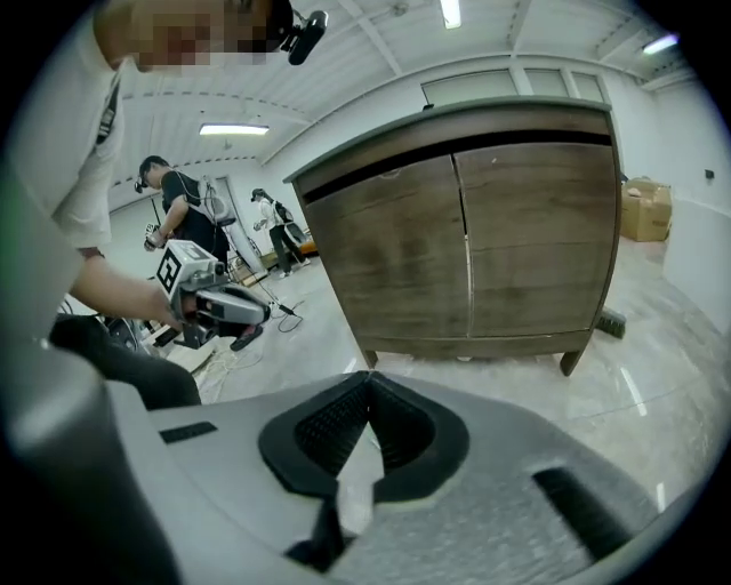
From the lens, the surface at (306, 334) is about 1127mm away.
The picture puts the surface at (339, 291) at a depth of 529mm.
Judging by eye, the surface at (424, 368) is 638mm from the camera.
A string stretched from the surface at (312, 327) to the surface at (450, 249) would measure 1068mm.
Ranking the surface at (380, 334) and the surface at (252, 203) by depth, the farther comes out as the surface at (252, 203).
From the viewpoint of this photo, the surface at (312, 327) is 1184mm away.
